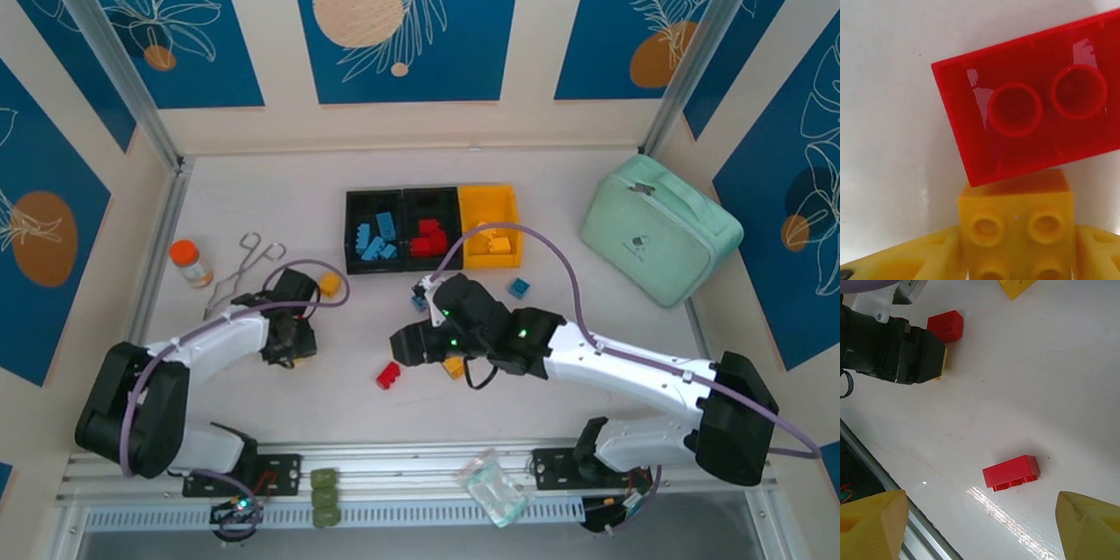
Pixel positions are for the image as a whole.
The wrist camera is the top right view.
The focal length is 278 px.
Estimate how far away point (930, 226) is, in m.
0.099
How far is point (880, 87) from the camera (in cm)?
8.9
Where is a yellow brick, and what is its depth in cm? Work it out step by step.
Location: (1017, 250)
Endpoints: (961, 243), (1073, 236)
Size in the image = √((1073 - 961)² + (243 - 236)²) = 112 px
True size ≈ 3.1 cm
Depth = focal length · true size / size in the image = 278 · 3.1 / 112 = 7.7 cm
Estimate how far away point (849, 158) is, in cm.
9.5
